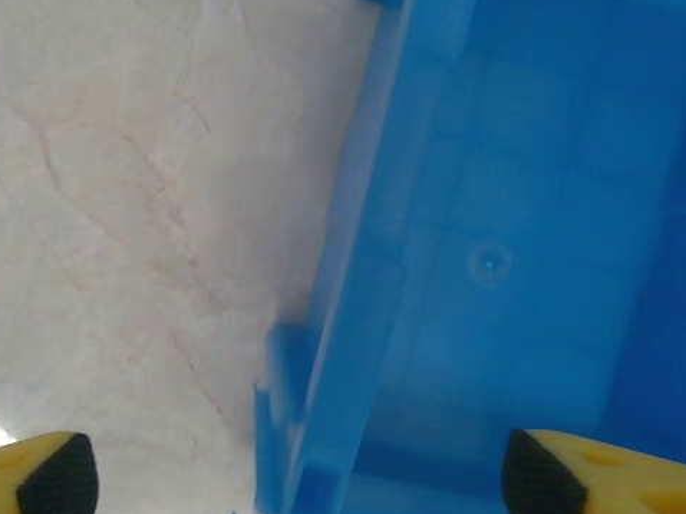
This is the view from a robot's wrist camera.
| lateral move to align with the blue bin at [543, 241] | Right 10cm |
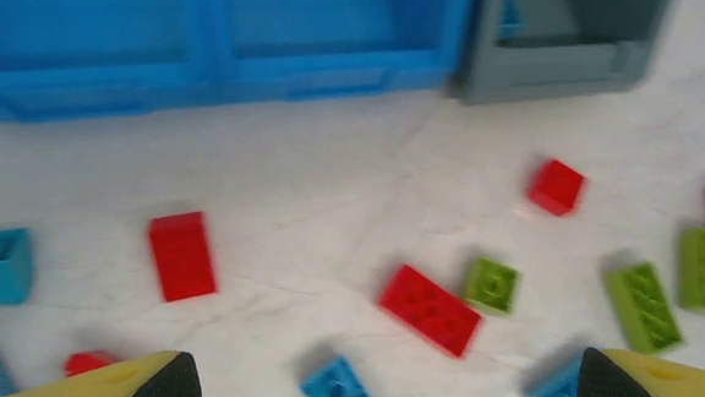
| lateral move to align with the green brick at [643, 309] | Right 19cm |
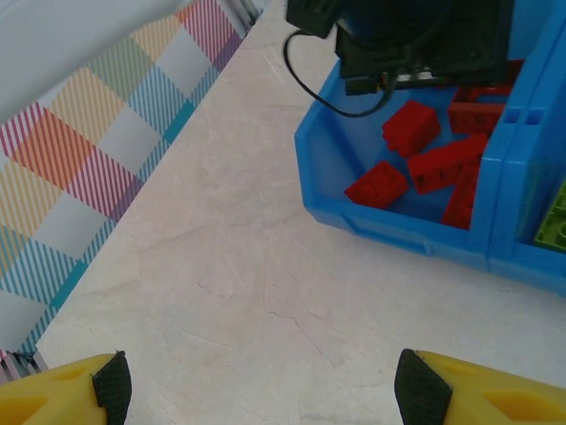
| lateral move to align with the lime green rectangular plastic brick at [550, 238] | Right 20cm |
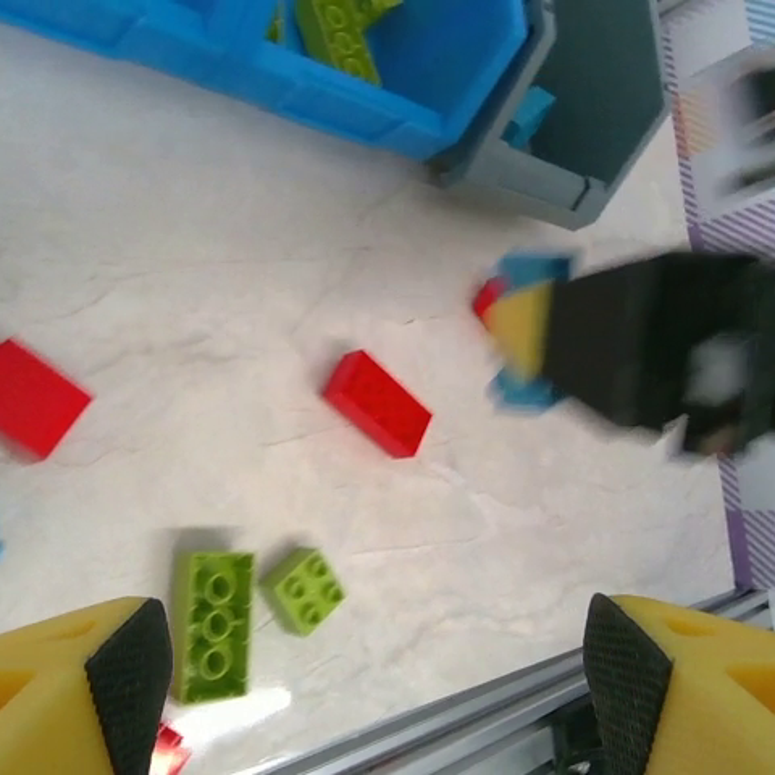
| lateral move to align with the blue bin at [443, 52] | Right 4cm |
